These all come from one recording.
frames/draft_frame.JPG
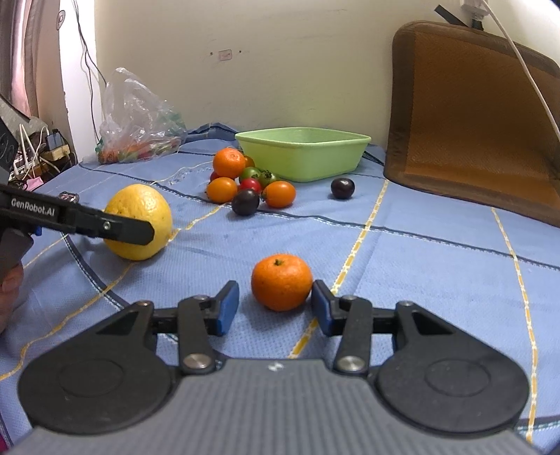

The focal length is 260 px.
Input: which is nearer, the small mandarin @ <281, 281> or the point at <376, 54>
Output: the small mandarin @ <281, 281>
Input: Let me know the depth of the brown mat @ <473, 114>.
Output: 0.283 meters
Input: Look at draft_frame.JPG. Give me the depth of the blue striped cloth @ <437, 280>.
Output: 0.161 meters
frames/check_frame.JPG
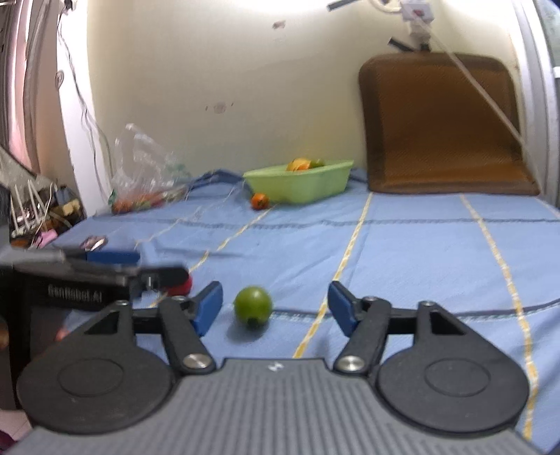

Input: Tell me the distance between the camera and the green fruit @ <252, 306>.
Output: 0.168 meters
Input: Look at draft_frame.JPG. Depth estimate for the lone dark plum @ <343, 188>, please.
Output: 0.275 meters
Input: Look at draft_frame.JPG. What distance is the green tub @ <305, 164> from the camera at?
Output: 0.310 meters
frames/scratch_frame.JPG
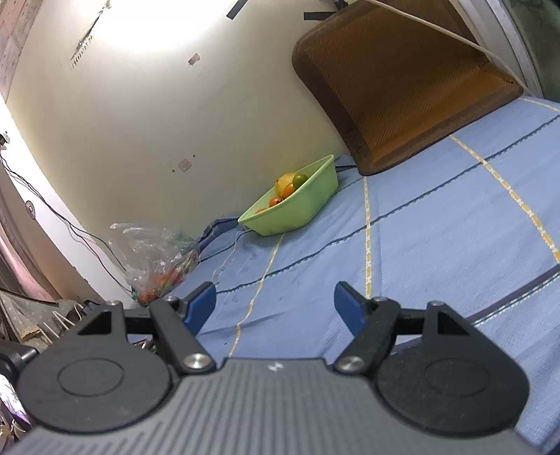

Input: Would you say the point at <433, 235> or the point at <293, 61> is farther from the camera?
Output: the point at <293, 61>
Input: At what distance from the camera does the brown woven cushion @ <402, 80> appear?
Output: 0.381 meters
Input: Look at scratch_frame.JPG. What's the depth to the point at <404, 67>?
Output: 0.367 meters
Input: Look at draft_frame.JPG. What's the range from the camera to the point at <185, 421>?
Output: 0.038 meters
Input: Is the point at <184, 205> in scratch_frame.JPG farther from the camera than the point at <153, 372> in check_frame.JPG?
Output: yep
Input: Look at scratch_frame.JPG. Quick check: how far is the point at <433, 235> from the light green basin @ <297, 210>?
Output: 0.215 meters
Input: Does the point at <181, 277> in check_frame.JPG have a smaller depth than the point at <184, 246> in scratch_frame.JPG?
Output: yep
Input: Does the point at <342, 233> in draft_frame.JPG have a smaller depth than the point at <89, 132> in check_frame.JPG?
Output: yep
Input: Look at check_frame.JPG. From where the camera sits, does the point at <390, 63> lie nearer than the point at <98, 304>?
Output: nope
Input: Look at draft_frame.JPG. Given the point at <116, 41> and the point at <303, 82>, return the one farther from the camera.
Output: the point at <116, 41>
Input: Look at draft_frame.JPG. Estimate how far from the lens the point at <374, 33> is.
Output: 0.313 meters
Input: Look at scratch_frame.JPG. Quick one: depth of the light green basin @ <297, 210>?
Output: 0.380 meters
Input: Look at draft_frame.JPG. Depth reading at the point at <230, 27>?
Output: 0.411 meters
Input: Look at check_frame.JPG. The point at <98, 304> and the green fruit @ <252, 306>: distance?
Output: 0.098 meters
